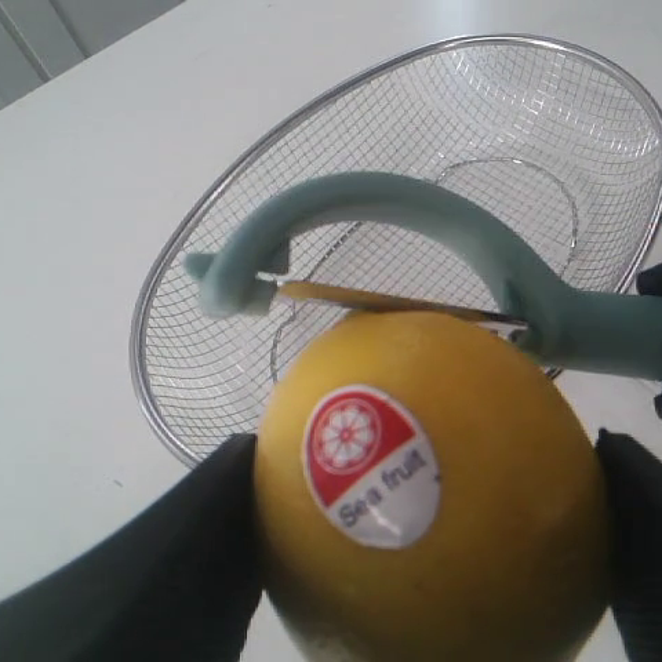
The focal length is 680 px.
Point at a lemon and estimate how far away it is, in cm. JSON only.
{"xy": [424, 483], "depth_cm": 9.1}
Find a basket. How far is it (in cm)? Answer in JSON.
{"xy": [646, 133], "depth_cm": 37.4}
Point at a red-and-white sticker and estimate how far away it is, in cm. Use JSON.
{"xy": [371, 464], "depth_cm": 9.2}
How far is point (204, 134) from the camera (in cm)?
50.6
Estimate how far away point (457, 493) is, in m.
0.091
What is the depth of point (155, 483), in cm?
35.1
